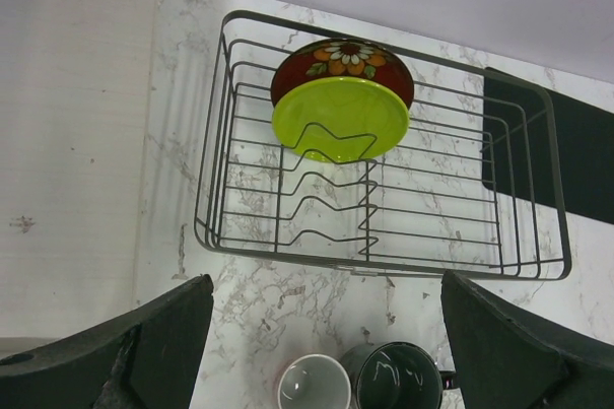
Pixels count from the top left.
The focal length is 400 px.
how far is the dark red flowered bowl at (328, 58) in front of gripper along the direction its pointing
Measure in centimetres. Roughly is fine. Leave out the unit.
30
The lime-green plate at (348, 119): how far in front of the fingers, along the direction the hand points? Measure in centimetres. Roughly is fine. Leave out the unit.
28
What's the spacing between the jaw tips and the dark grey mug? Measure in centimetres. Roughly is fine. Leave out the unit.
35
